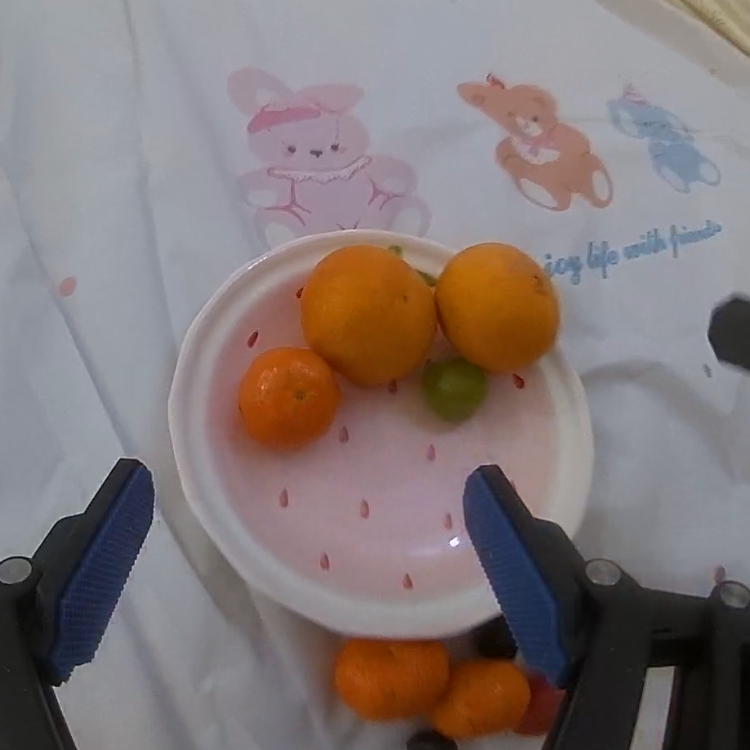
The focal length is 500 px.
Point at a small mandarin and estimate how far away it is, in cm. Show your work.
Position in the image: (288, 397)
Edges: (237, 398), (341, 398)
Size in pixels = 341 - 237 = 104 px
True size ≈ 4.2 cm
Distance = focal length * true size / size in pixels = 500 * 4.2 / 104 = 20.2 cm
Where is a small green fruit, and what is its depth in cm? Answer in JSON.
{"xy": [454, 388], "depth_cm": 22.7}
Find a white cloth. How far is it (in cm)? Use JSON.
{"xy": [58, 222], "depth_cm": 24.5}
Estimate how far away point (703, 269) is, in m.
0.288
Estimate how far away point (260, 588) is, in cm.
16.5
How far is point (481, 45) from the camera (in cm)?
36.7
